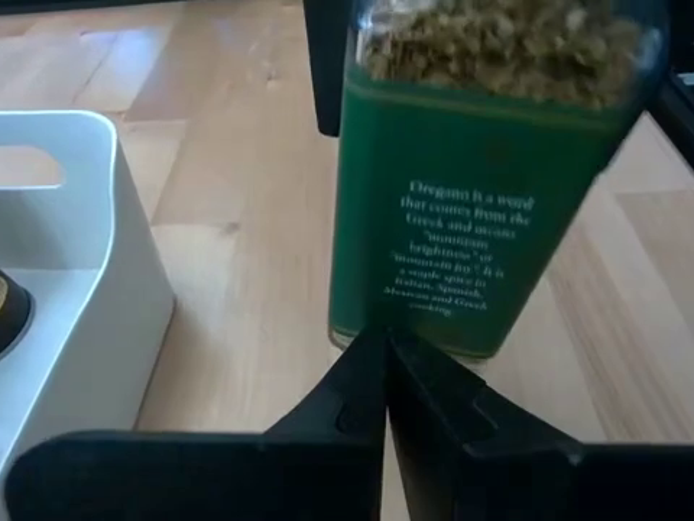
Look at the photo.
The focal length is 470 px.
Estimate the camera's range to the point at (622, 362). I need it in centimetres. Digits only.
17.9
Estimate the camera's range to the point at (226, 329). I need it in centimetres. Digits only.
19.5
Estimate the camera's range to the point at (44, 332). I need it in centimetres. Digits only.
19.1
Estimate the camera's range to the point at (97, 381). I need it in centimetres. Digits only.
13.9
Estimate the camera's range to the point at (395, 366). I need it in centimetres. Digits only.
8.5
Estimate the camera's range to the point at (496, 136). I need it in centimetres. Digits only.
6.9
